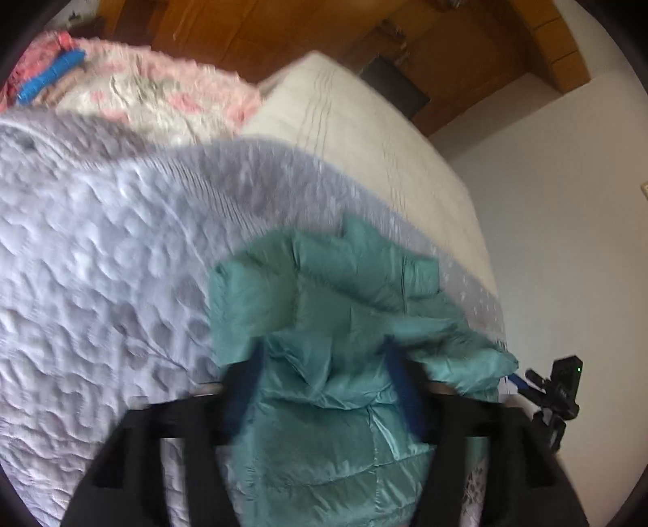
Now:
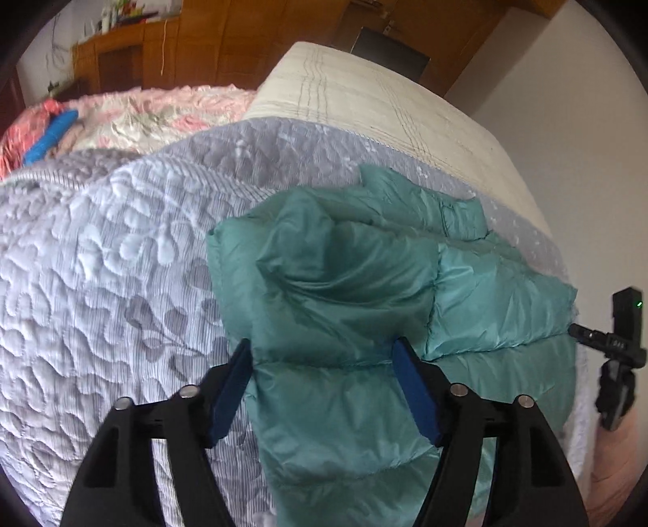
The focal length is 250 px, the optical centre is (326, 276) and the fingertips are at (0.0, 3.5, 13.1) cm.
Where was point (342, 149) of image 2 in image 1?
[330, 189]
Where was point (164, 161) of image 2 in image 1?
[174, 170]
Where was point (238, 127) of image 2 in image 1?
[246, 148]
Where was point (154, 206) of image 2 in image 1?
[156, 215]
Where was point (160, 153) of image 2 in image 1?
[170, 158]
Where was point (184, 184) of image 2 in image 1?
[188, 199]
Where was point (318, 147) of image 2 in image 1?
[310, 184]
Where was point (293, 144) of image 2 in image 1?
[291, 176]
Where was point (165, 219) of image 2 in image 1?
[163, 230]
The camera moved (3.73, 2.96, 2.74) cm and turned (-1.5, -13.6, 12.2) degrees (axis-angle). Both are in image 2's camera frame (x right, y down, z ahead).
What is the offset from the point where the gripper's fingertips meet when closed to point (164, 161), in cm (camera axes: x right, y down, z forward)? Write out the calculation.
Match in image 1: (174, 170)
Lens distortion: too large to triangulate
Depth ~ 16.7 cm
Right of the camera ~ -14.0 cm
Down from the camera ~ -10.0 cm
From the fingertips = (right, down, depth) - fingertips = (-14.0, -10.0, 16.7) - (0.0, 3.5, 13.1) = (-14.0, -13.5, 3.6) cm
Between the fingers? no
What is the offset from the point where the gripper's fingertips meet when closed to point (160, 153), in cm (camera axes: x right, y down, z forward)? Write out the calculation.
Match in image 1: (170, 158)
Lens distortion: too large to triangulate
Depth ~ 16.6 cm
Right of the camera ~ -14.6 cm
Down from the camera ~ -10.9 cm
From the fingertips = (right, down, depth) - fingertips = (-14.6, -10.9, 16.6) - (0.0, 3.5, 13.1) = (-14.6, -14.4, 3.5) cm
Between the fingers? no
